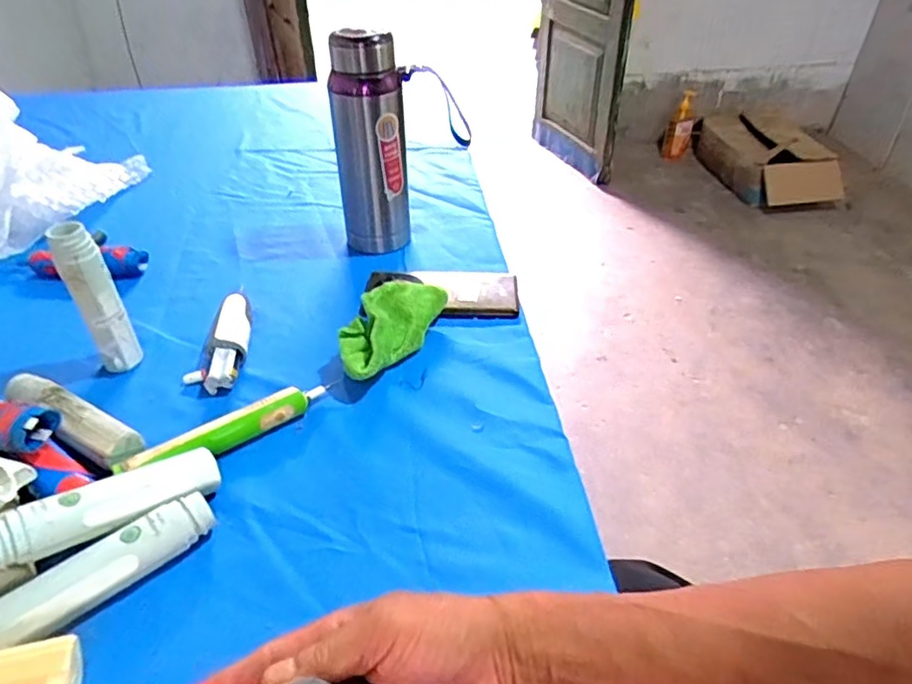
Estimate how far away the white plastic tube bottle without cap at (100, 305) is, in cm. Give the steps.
Edges: (62, 221), (128, 371)
Actual size ≈ 14.3 cm
Apparent size = √((128 − 62)² + (371 − 221)²) = 164 px
Focal length ≈ 610 px
Depth = focal length × actual size / apparent size = 610 × 14.3 / 164 = 53.2 cm
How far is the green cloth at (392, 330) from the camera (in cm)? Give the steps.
Edges: (419, 282), (355, 381)
Actual size ≈ 11.1 cm
Apparent size = √((419 − 355)² + (381 − 282)²) = 118 px
Depth = focal length × actual size / apparent size = 610 × 11.1 / 118 = 57.4 cm
